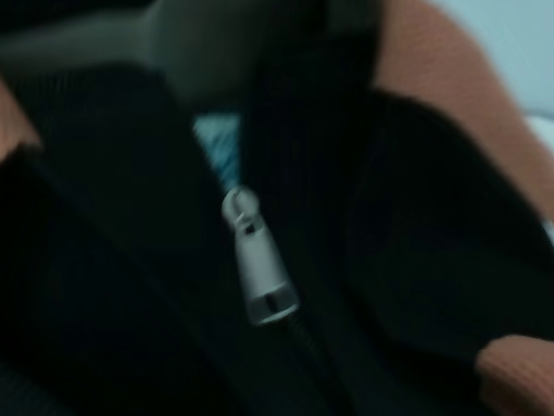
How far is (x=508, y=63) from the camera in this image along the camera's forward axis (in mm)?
688

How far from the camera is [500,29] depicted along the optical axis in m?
0.68

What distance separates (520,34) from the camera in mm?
656

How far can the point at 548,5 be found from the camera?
611mm

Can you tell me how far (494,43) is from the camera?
2.286ft

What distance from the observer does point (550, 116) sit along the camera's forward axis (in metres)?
0.67
